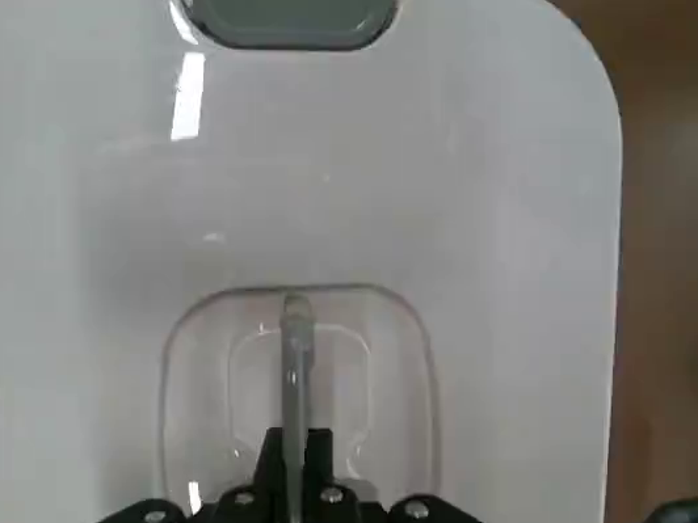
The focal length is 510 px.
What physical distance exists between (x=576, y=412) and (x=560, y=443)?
1.3cm

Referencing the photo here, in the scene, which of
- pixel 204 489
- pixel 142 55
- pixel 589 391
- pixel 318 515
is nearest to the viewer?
pixel 318 515

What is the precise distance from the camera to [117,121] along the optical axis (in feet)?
0.476

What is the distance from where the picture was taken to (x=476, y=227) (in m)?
0.169

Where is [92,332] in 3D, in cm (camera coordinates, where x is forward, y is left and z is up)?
(15.0, 7.7, -2.1)

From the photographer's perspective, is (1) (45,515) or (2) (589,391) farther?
(2) (589,391)

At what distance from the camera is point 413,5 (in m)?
0.156

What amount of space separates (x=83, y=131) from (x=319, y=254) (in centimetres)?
7.8

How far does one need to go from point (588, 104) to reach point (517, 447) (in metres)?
0.121

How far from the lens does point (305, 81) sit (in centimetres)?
15.3

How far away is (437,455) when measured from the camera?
17.6 cm

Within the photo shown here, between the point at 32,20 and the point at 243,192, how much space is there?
0.073m

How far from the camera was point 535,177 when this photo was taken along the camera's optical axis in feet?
0.559

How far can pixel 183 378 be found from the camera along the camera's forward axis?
157mm

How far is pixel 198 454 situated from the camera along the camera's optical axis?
0.161 metres

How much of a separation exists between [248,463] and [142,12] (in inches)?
5.59

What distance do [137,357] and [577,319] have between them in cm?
14.9

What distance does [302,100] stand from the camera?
0.506 ft

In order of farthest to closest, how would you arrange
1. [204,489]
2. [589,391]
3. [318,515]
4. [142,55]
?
1. [589,391]
2. [204,489]
3. [142,55]
4. [318,515]

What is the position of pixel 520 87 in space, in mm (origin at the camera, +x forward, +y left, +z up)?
(166, -55, 56)

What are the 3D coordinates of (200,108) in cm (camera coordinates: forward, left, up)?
(14.9, 4.4, 4.5)

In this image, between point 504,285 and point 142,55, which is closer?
point 142,55
